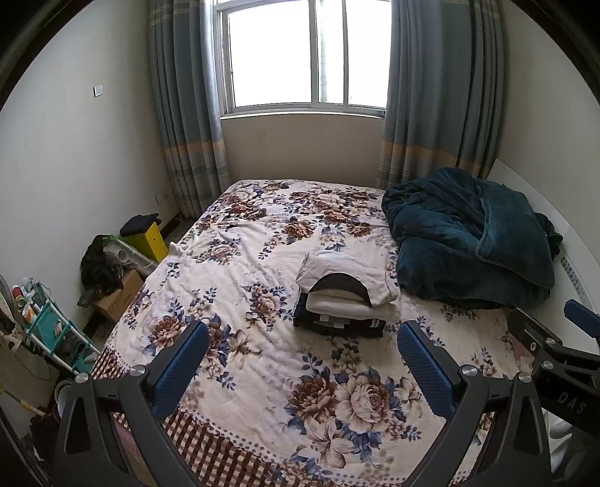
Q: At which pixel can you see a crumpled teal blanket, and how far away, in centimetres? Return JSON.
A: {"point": [469, 240], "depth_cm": 70.8}
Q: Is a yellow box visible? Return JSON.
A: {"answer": true}
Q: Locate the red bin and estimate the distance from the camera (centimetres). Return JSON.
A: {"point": null, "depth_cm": null}
